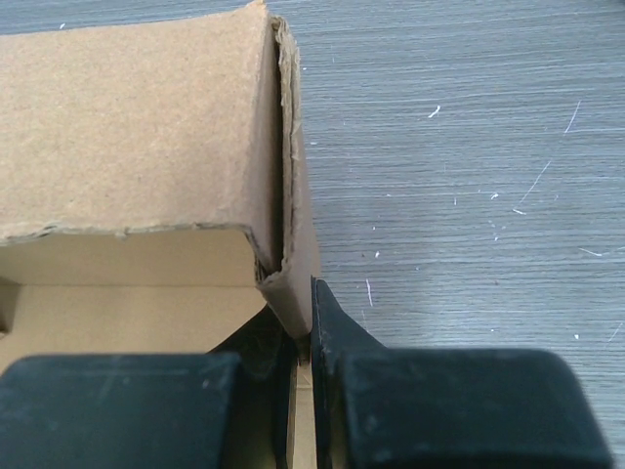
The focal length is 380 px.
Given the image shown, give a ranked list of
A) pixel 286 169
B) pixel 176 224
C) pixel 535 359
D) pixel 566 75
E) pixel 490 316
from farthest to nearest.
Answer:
1. pixel 566 75
2. pixel 490 316
3. pixel 286 169
4. pixel 176 224
5. pixel 535 359

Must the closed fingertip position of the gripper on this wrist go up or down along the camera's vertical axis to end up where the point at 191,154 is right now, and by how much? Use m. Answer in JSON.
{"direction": "up", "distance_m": 0.033}

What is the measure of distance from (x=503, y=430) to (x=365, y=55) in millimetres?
302

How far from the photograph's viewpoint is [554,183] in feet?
0.82

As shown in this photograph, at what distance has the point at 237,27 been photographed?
0.270 feet

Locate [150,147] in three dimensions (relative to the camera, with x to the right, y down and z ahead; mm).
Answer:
(-29, -17, 70)

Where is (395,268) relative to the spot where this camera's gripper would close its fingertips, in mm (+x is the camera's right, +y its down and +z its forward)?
(58, 1, 93)

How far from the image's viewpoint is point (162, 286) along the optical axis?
24.2 cm

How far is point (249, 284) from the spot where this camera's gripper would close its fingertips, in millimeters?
92

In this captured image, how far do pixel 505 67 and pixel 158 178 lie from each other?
0.29m

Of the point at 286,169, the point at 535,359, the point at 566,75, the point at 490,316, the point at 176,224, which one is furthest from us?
the point at 566,75

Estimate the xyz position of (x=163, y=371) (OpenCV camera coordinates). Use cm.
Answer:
(-1.3, 1.2, 3.4)

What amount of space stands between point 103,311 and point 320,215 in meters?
0.15

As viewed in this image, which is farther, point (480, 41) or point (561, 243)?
point (480, 41)

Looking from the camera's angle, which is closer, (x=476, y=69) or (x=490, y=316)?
(x=490, y=316)

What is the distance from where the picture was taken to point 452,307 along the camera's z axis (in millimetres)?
233

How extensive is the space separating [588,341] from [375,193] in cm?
15.3

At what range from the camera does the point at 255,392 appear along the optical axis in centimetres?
4.8

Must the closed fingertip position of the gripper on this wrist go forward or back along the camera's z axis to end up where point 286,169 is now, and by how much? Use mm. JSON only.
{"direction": "back", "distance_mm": 66}

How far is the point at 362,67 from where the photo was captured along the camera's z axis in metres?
0.29

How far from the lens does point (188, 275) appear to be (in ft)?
0.74

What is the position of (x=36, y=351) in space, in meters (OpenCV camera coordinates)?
(-0.174, 0.072, 0.244)

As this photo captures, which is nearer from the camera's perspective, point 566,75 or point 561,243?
point 561,243

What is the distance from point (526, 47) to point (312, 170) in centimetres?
18.4

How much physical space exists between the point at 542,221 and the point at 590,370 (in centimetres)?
9.1

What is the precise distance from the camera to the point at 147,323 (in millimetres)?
238

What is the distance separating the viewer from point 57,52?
0.09 metres
